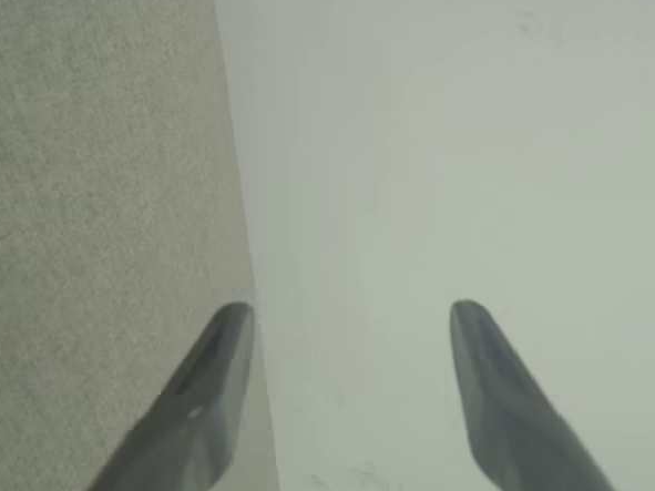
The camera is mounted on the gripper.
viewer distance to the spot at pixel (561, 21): 52.3 centimetres
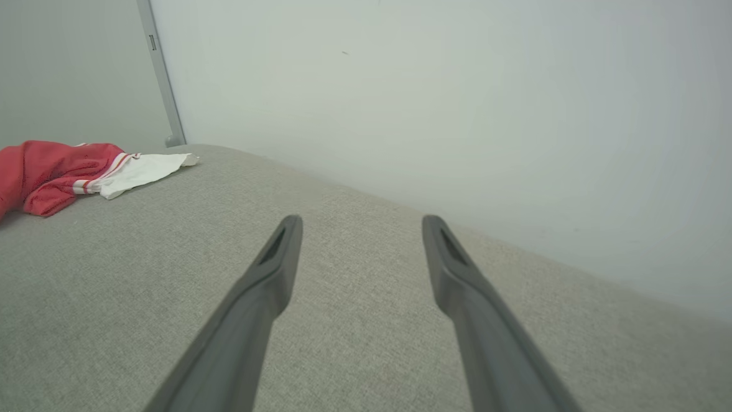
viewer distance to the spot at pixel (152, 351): 20.3 centimetres
